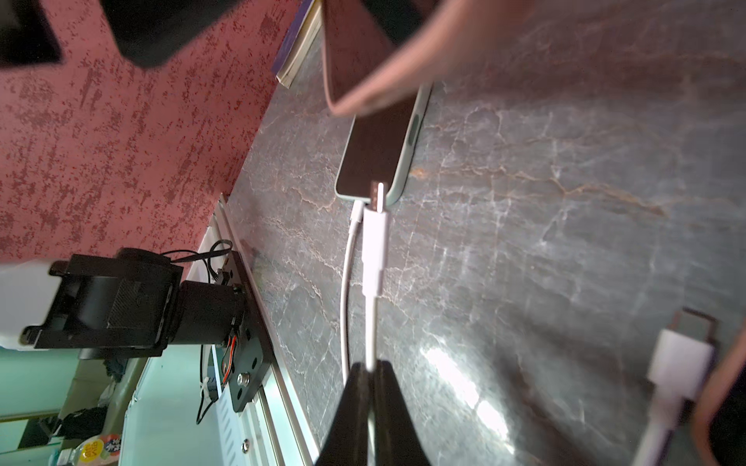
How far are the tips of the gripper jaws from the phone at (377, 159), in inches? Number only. 5.7
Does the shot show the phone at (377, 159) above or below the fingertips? above
